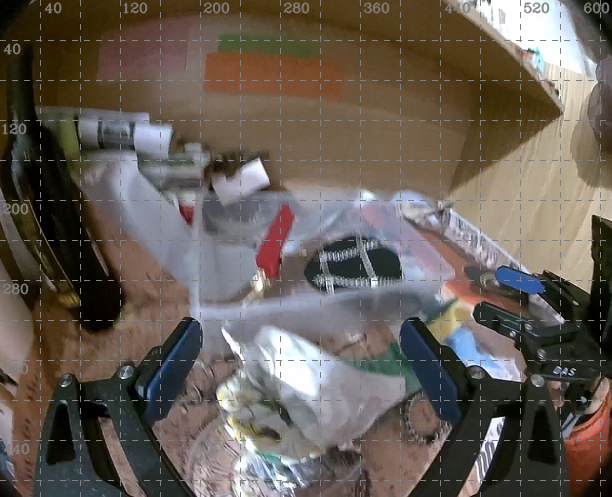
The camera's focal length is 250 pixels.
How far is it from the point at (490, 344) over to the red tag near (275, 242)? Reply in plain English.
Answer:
Measured point to point, the point at (490, 344) and the red tag near (275, 242) are 29cm apart.
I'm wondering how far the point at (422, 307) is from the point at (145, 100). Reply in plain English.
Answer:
The distance separating the point at (145, 100) and the point at (422, 307) is roughly 46cm.
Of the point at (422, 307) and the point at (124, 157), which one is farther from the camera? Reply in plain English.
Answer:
Between the point at (124, 157) and the point at (422, 307), the one lying at greater depth is the point at (422, 307).
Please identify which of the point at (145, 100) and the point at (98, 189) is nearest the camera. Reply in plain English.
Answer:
Looking at the point at (145, 100) and the point at (98, 189), what sits nearer the lens is the point at (98, 189).
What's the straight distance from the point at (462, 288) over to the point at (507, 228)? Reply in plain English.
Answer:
The estimated distance from the point at (507, 228) to the point at (462, 288) is 18cm.
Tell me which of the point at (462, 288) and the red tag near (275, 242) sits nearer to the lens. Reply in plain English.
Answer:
In the depth comparison of the point at (462, 288) and the red tag near (275, 242), the closer one is the red tag near (275, 242).
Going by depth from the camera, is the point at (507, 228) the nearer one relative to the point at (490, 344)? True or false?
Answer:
false
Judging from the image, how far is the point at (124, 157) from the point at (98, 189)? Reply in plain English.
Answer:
The direct distance between the point at (124, 157) and the point at (98, 189) works out to 5cm.
